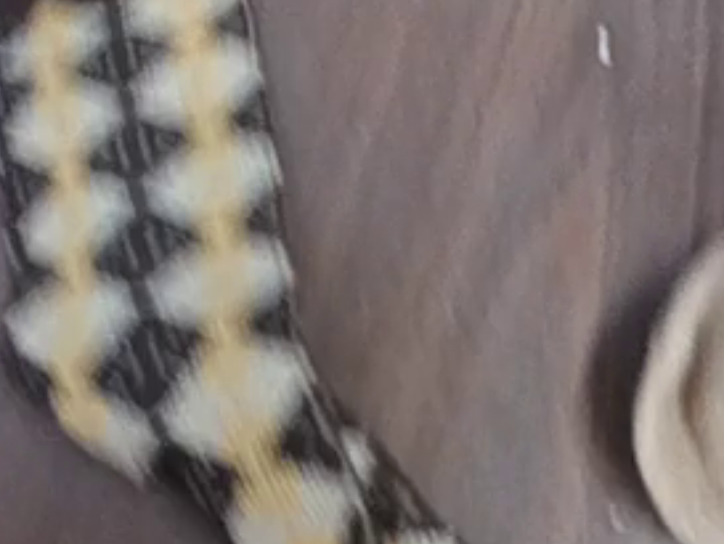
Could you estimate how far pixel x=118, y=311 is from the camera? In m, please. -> The camera sees pixel x=118, y=311 at a depth of 0.204 meters.
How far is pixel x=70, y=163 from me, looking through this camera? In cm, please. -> From the lens, pixel x=70, y=163 is about 22.6 centimeters away.
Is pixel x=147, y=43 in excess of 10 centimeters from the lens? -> Yes
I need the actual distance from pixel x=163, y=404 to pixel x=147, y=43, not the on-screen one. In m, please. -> The vector from pixel x=163, y=404 to pixel x=147, y=43 has a length of 0.100 meters.
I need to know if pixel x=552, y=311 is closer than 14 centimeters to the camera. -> No
